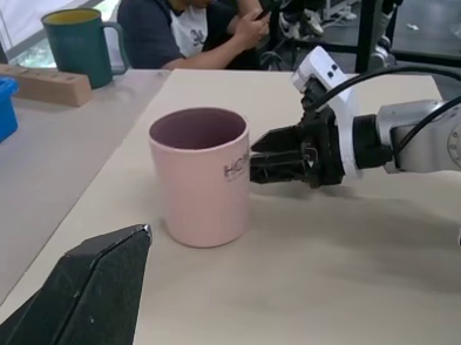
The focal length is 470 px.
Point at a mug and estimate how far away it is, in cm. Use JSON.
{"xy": [200, 176], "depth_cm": 36.6}
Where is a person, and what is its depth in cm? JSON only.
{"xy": [187, 4], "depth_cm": 129.0}
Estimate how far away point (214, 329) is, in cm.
34.5
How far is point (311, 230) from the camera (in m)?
0.43
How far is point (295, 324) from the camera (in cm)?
34.8
